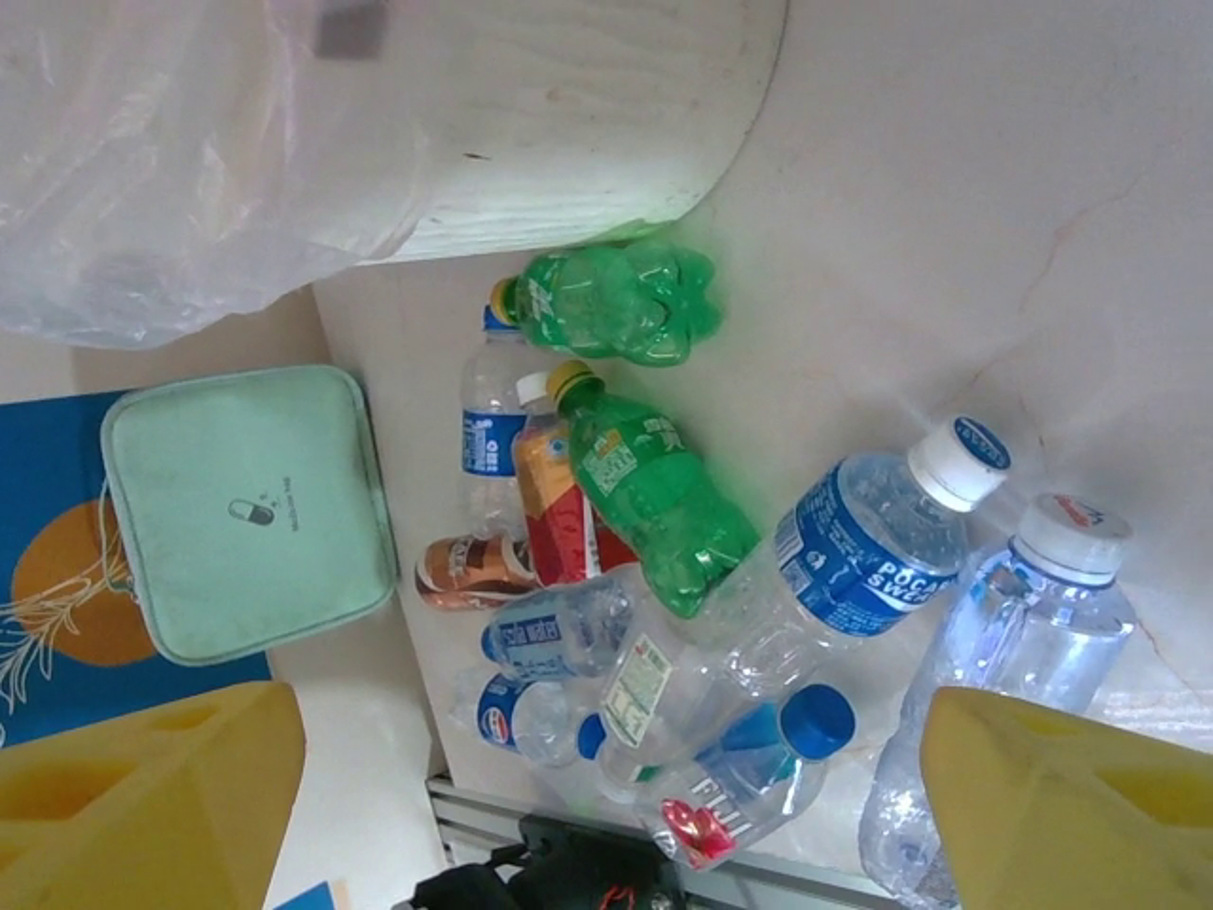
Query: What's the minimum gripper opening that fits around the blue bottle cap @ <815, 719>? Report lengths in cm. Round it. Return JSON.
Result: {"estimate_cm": 3}
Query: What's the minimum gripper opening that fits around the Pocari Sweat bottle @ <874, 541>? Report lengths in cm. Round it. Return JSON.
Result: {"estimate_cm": 6}
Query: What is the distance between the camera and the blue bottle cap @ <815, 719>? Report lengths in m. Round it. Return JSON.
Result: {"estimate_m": 0.34}
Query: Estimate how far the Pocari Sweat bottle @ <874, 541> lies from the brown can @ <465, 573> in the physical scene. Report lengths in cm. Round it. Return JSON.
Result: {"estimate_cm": 34}
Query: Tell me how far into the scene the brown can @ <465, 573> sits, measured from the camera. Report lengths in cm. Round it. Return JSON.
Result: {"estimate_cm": 55}
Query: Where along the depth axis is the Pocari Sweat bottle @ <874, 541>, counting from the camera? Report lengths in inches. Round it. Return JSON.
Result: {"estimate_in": 11}
